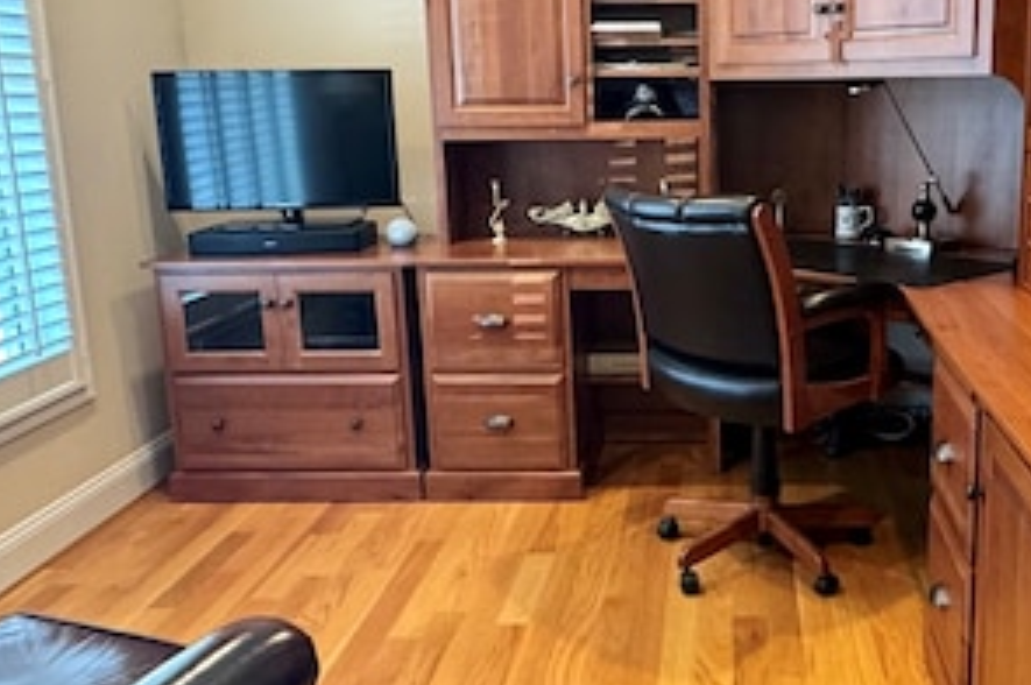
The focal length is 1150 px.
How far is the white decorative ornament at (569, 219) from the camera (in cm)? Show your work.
Opposite edges: (526, 216), (610, 216)
Physical size ≈ 30.0 cm
Size in the image = 610 − 526 = 84 px
Distance from the camera = focal length × physical size ÷ size in the image = 1150 × 30.0 ÷ 84 = 410.7 cm
